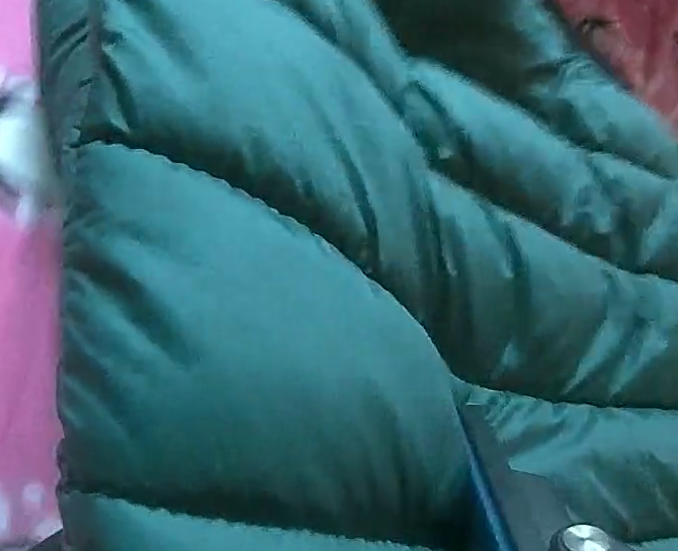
depth at the surface at [403, 486]: 95 millimeters
spatial distance the surface at [221, 488] to the surface at [245, 299]: 26 millimeters
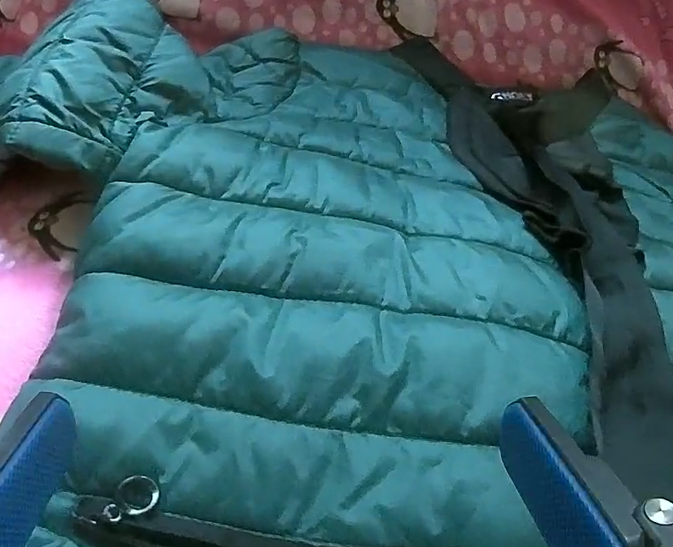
depth at the surface at [150, 520]: 132 millimeters
spatial distance the surface at [113, 419] to the surface at [150, 520]: 36 millimeters
